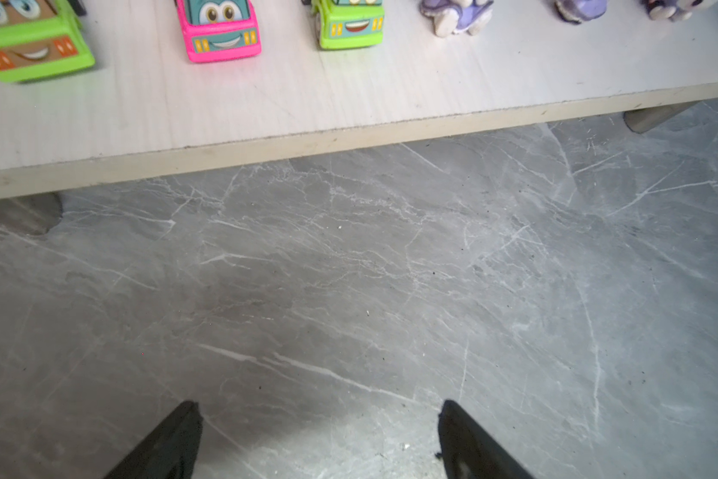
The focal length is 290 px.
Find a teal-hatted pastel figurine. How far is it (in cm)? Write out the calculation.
Position in the image: (457, 16)
Endpoints: (431, 18), (490, 18)
Apparent size = 490 - 431 = 59 px
Actual size ≈ 3.0 cm
Distance from the camera = focal length × actual size / apparent size = 290 × 3.0 / 59 = 14.7 cm
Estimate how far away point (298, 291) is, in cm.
17.0
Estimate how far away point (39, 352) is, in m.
0.14
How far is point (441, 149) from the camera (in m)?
0.22
